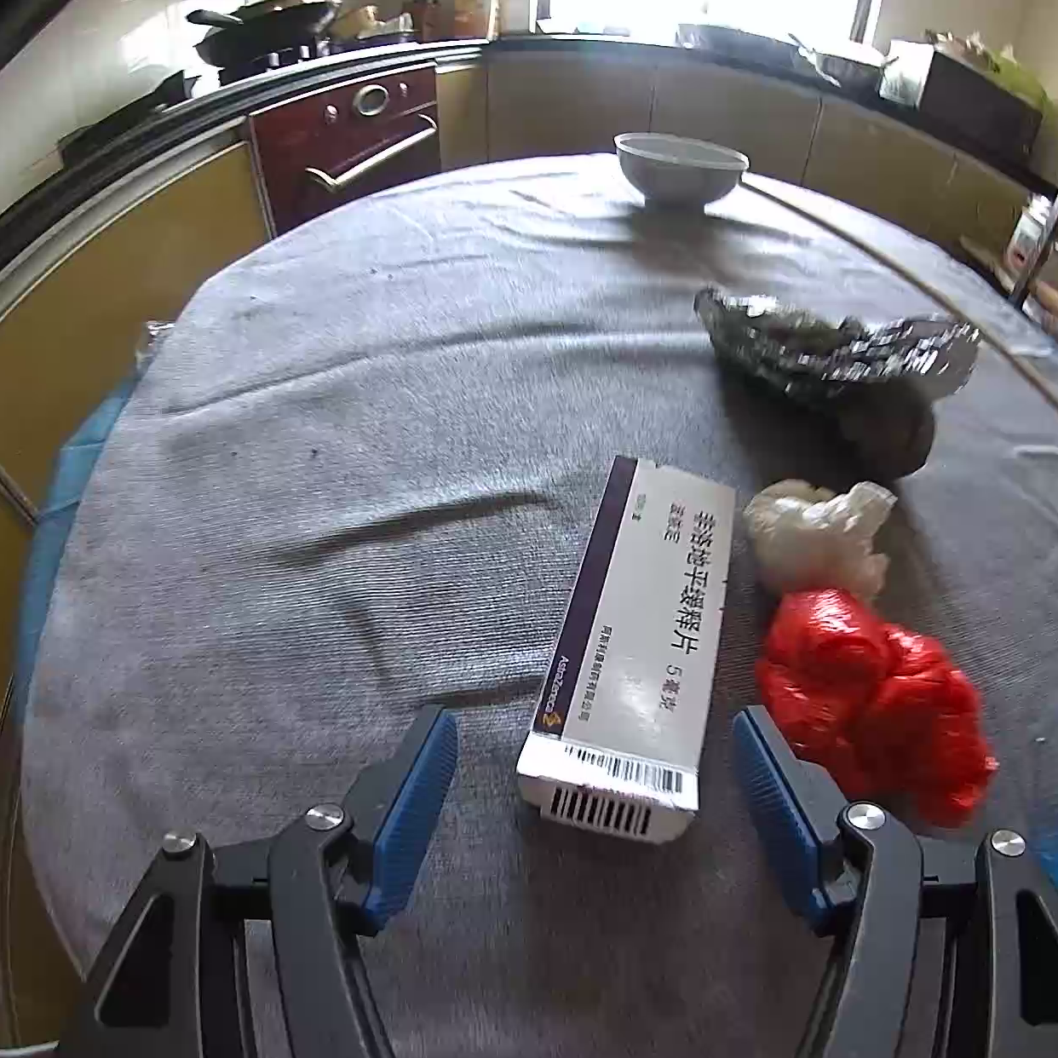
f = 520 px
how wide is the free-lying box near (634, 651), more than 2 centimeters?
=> Yes.
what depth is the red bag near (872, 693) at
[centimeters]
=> 12.1 centimeters.
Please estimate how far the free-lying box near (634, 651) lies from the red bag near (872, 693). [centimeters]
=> 6.6 centimeters.
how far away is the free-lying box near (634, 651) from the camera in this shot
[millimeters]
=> 141 millimeters.
